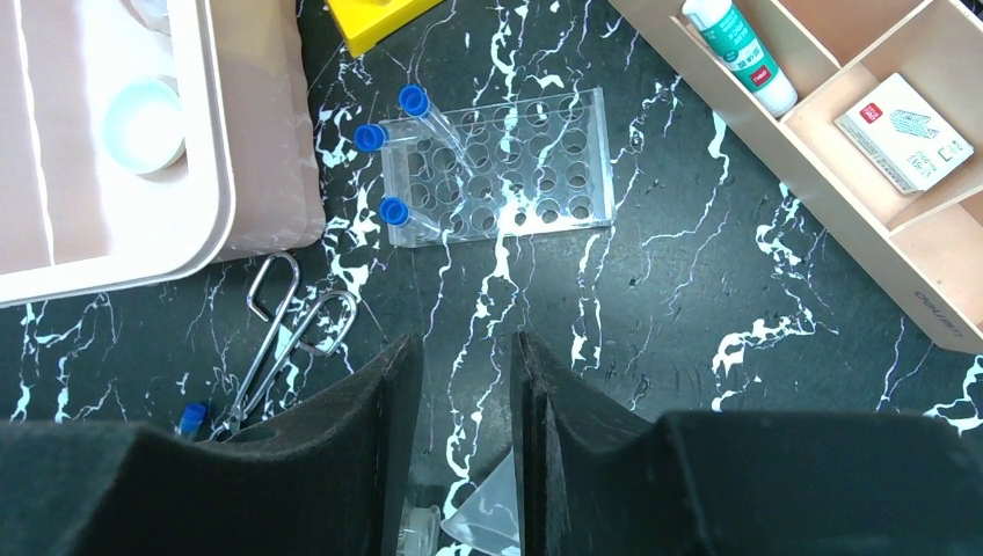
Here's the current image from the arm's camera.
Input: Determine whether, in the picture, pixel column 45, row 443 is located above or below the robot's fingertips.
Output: Below
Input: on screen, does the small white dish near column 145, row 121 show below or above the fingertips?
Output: Above
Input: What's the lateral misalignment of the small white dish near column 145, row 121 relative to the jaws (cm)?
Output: Left: 22.8 cm
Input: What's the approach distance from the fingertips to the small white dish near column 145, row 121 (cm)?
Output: 22.8 cm
